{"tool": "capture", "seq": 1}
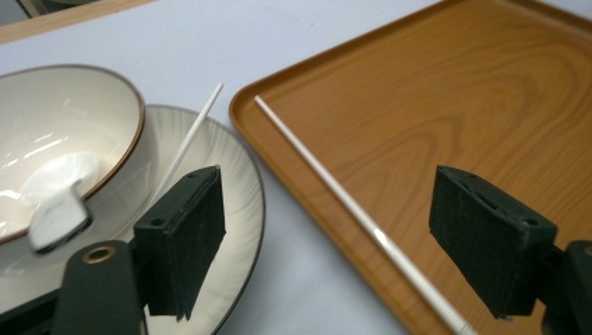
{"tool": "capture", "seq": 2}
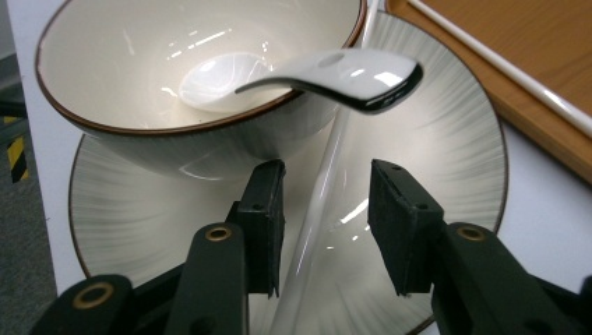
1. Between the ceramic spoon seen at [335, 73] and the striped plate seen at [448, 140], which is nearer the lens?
the ceramic spoon
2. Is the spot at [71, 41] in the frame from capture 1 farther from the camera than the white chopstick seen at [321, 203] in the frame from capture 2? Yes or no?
yes
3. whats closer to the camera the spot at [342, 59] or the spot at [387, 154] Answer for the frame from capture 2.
the spot at [342, 59]
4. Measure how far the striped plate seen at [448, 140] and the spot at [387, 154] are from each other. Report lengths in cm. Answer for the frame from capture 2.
about 2.7 centimeters
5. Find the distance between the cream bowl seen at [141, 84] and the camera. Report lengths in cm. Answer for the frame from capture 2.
about 13.4 centimeters
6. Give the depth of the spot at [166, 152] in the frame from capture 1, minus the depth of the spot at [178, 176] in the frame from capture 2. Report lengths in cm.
10.3 centimeters
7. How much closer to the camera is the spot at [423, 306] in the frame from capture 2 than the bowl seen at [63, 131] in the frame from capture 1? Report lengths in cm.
9.2 centimeters
